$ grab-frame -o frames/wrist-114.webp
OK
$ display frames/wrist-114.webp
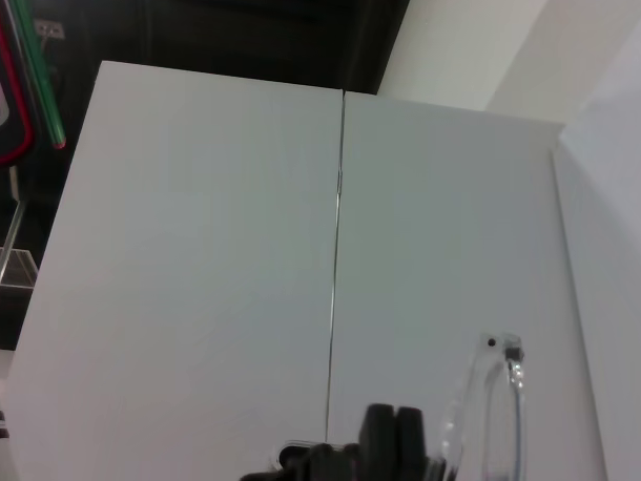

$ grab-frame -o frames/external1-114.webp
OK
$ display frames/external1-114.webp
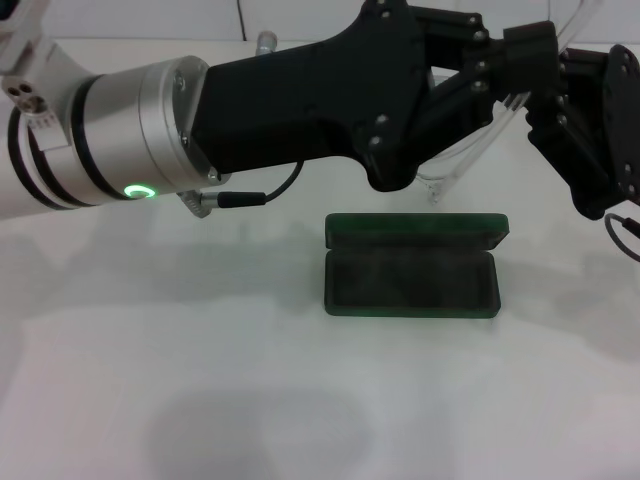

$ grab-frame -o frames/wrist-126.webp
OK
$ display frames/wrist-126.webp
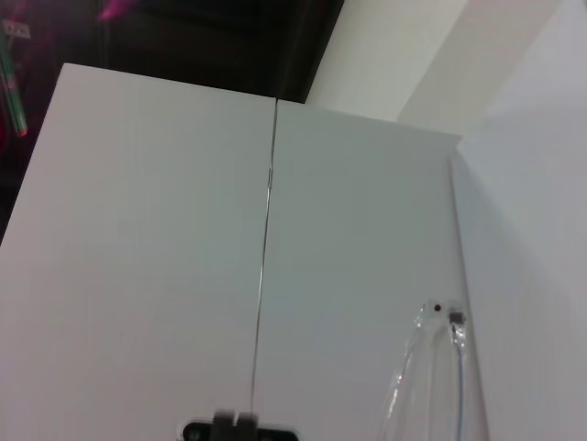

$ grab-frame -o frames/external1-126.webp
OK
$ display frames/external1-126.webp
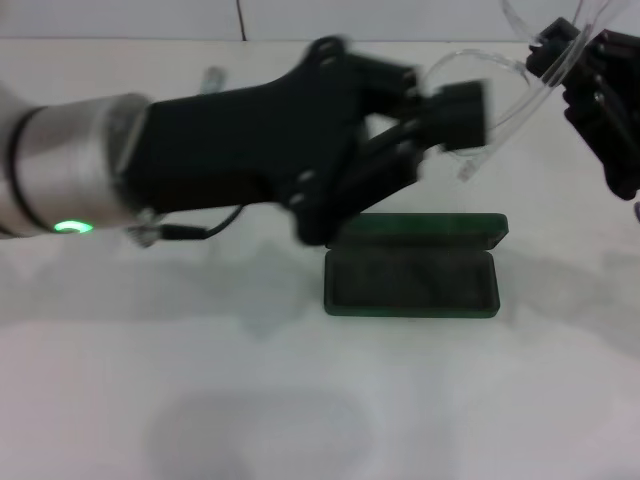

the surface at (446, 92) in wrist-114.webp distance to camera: 2.1 meters
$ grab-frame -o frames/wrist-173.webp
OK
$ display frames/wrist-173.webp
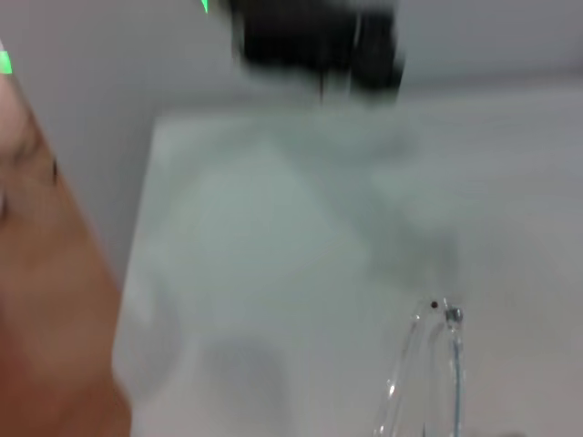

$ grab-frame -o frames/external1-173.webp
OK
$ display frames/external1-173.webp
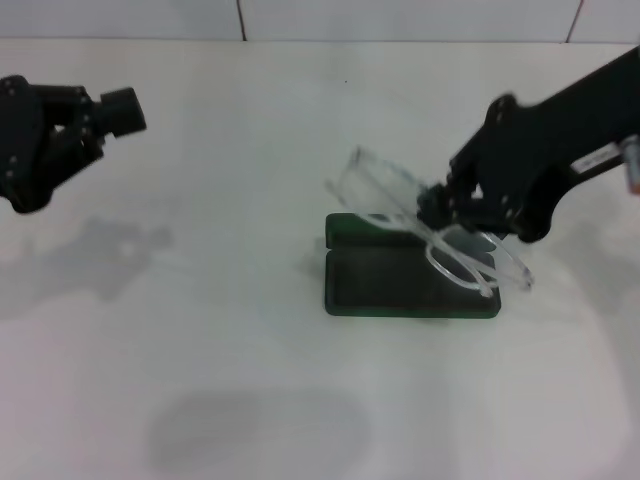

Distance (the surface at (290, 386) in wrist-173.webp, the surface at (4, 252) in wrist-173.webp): 1.4 meters
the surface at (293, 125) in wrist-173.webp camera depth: 0.7 meters
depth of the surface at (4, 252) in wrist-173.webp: 1.5 meters
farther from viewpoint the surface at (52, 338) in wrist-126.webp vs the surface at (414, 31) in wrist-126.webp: The surface at (414, 31) in wrist-126.webp
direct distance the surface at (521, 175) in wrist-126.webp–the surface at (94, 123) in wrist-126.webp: 0.7 meters
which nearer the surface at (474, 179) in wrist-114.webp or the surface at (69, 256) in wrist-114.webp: The surface at (69, 256) in wrist-114.webp
